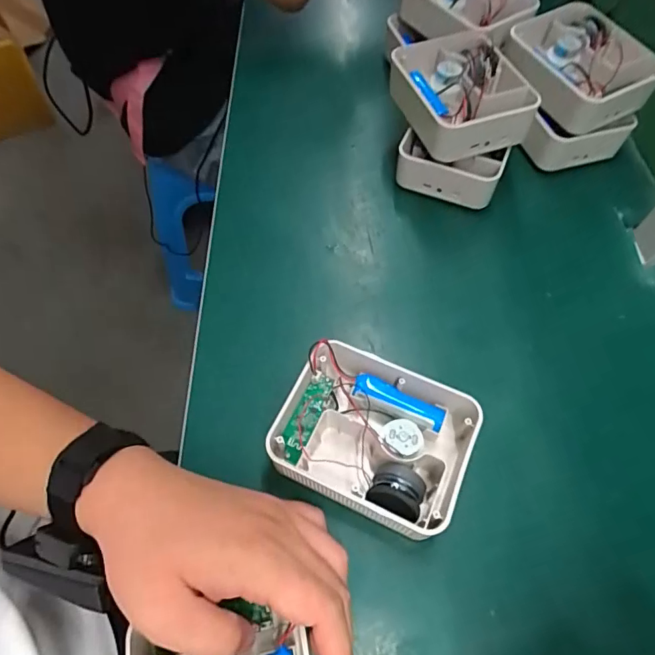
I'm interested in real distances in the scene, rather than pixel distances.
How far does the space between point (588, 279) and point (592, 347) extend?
0.230 ft

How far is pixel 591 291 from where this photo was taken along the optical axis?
1.432 ft

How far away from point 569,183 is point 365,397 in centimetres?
33.8

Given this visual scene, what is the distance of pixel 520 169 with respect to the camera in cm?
49.5

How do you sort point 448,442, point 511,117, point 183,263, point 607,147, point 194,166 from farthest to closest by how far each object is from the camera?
point 183,263 > point 194,166 > point 607,147 > point 511,117 > point 448,442

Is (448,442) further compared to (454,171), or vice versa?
(454,171)

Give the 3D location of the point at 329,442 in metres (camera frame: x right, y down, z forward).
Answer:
(0.002, 0.086, 0.359)

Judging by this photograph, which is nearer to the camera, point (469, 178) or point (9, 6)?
point (469, 178)

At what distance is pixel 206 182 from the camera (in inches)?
35.65

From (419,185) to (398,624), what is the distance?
1.241 ft

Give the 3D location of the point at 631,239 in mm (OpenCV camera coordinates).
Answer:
(291, -84, 461)

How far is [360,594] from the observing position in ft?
1.044

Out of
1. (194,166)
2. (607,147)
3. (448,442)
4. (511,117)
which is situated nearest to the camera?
(448,442)

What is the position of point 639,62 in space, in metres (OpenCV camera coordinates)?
(0.293, -0.249, 0.453)

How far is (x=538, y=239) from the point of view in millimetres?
468

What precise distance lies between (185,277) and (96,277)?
66.8 cm

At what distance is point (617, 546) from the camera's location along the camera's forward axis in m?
0.336

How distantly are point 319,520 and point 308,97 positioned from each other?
468 mm

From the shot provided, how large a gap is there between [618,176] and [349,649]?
505mm

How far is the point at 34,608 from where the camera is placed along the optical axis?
1.185 ft

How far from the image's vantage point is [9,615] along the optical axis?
0.306m

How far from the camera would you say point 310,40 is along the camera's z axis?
1.912 feet

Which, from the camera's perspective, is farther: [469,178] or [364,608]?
[469,178]
